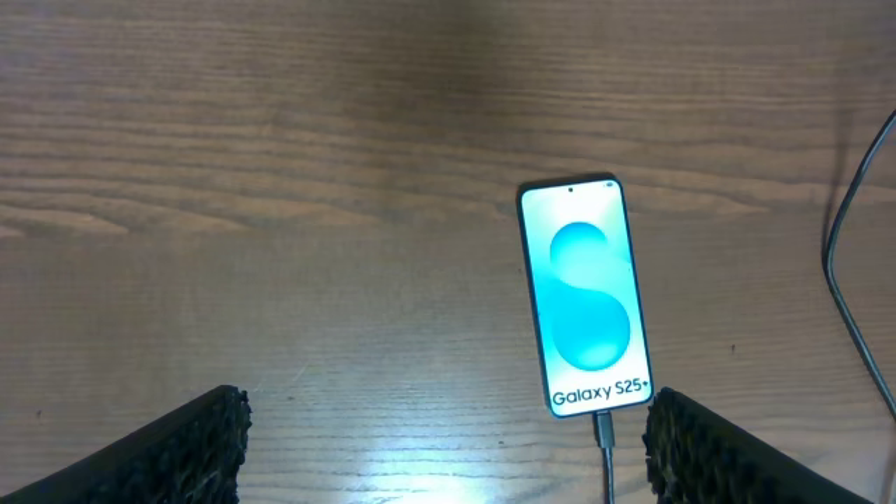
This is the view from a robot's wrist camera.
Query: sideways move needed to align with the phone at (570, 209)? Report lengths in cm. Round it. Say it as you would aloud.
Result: Right by eight centimetres.
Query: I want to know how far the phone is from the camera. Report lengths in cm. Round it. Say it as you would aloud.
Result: Thirty-one centimetres.
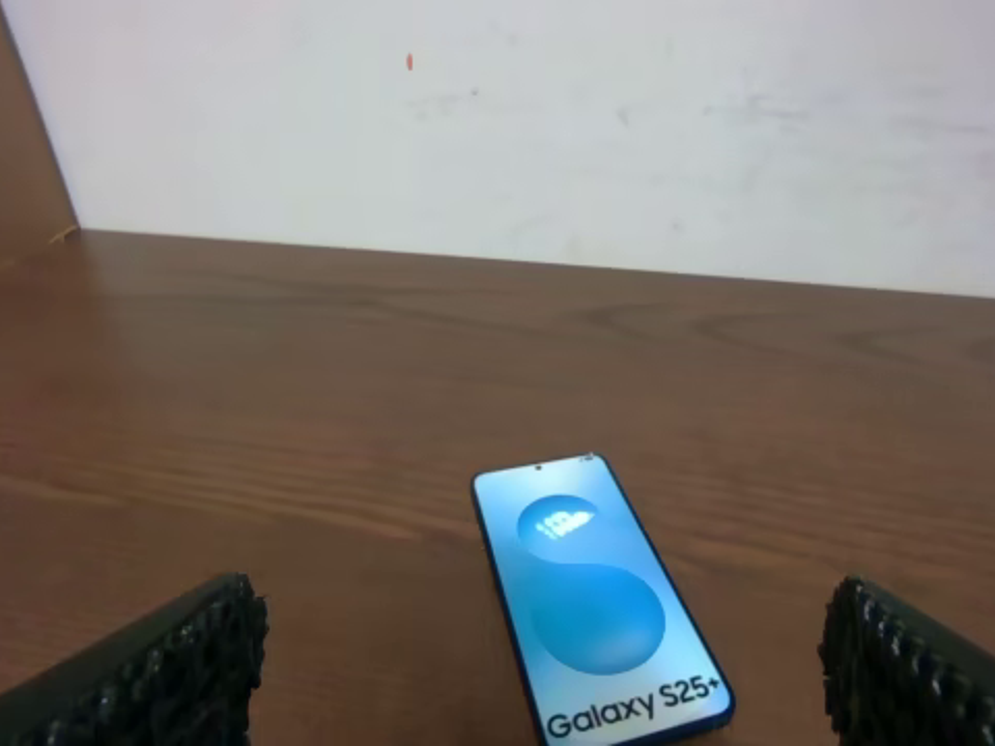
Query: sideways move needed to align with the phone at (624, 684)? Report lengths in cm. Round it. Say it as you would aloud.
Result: Right by three centimetres.
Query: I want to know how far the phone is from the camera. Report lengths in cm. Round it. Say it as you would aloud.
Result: Twenty-six centimetres.
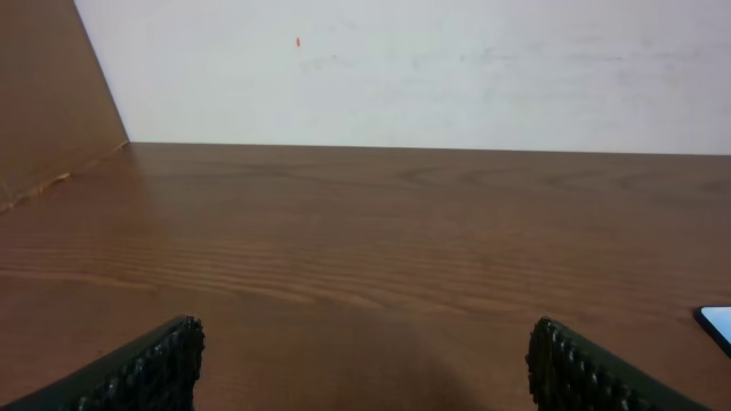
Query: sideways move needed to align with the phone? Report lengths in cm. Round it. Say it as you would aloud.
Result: Right by twenty-seven centimetres.
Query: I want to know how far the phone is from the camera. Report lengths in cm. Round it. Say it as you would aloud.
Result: Twenty-nine centimetres.
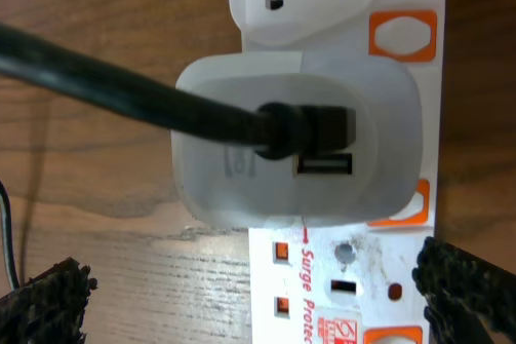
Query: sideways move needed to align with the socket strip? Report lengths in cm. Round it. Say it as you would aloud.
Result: Right by four centimetres.
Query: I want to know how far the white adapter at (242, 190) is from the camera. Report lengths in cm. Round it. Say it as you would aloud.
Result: Nine centimetres.
